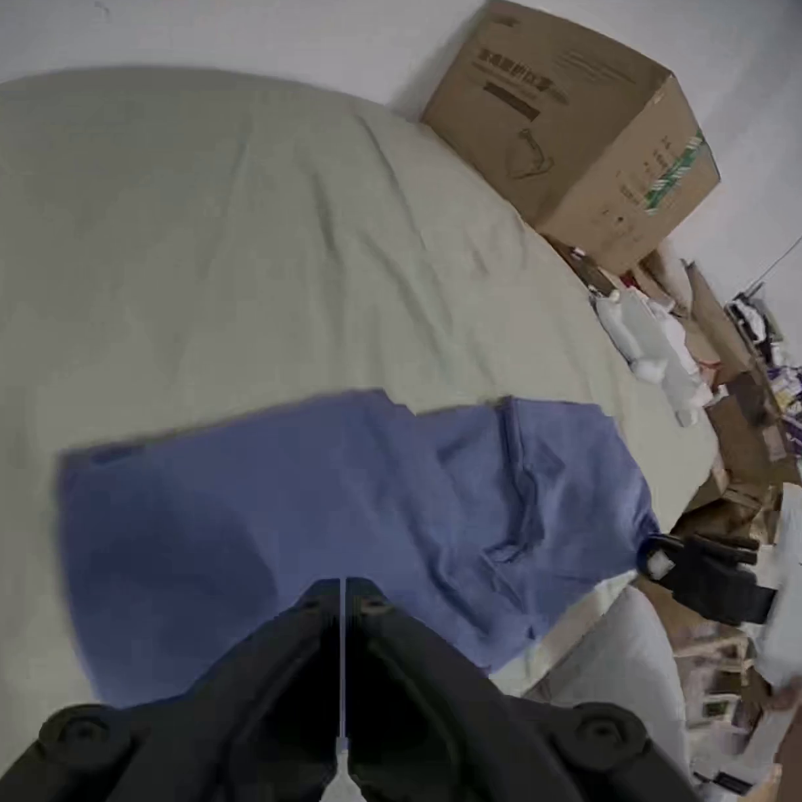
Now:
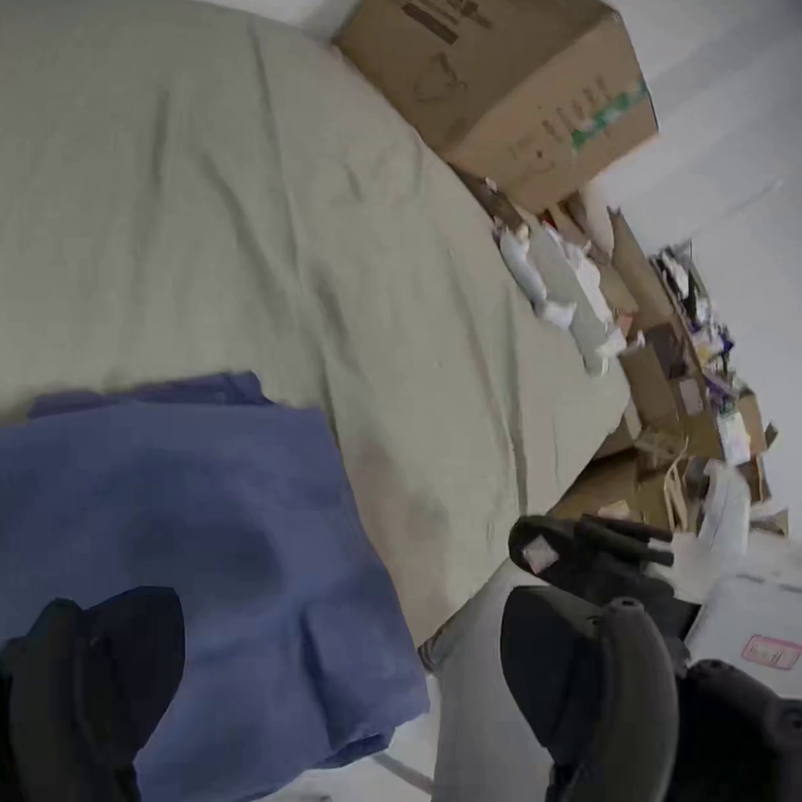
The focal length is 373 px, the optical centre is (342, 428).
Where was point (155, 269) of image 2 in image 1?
[351, 331]
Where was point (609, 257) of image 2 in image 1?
[688, 310]
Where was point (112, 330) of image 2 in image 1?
[326, 379]
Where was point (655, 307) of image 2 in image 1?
[734, 355]
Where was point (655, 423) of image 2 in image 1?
[741, 475]
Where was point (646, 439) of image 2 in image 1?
[733, 490]
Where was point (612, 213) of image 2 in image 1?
[687, 266]
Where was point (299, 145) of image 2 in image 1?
[430, 225]
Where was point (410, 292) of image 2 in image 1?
[538, 358]
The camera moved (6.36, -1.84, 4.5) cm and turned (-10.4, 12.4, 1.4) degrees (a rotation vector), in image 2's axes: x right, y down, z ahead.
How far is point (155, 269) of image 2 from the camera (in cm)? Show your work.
Same point in image 1: (351, 331)
Lens distortion: too large to triangulate
Depth by eye ≈ 19.8 cm
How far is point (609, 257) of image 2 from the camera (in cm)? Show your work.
Same point in image 1: (688, 310)
Lens distortion: too large to triangulate
Depth by eye ≈ 113.4 cm
